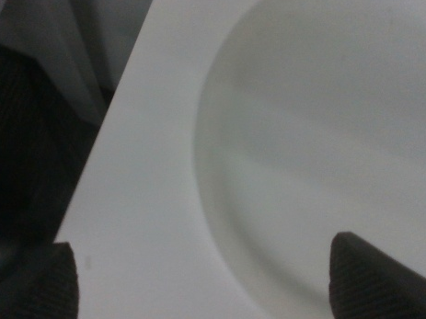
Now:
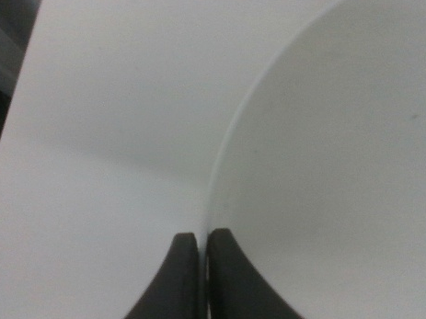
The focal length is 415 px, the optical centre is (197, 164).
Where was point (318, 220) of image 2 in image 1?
[331, 164]
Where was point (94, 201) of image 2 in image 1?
[179, 133]
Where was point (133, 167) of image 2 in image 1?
[207, 113]
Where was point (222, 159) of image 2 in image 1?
[268, 115]
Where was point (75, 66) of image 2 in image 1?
[176, 42]
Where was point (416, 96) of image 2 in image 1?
[406, 87]
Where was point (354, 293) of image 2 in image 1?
[352, 218]
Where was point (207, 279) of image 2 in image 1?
on the gripper
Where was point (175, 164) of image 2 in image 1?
[236, 114]
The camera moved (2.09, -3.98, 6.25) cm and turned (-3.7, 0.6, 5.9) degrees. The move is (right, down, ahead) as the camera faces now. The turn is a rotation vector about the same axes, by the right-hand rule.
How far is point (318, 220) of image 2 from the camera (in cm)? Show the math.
Match in image 1: (331, 164)
Lens distortion: small
Without the rotation = (331, 164) rotated by (3.7, -0.6, -5.9) degrees = (325, 124)
Disparity in y = 124 − 220 = -96 px
Pixels from centre = 124 − 164 = -40 px
Depth = (focal length × move down − pixels from centre × move ahead) ÷ disparity = (415 × (-3.98) − (-40) × 6.25) ÷ (-96) = (-1651.7 − (-250)) ÷ (-96) = -1401.7 ÷ (-96) = 14.6 cm
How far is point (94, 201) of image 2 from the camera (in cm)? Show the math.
Match in image 1: (179, 133)
Lens distortion: small
Without the rotation = (179, 133) rotated by (3.7, -0.6, -5.9) degrees = (170, 108)
Disparity in y = 108 − 201 = -93 px
Pixels from centre = 108 − 164 = -56 px
Depth = (focal length × move down − pixels from centre × move ahead) ÷ disparity = (415 × (-3.98) − (-56) × 6.25) ÷ (-93) = (-1651.7 − (-350)) ÷ (-93) = -1301.7 ÷ (-93) = 14.0 cm
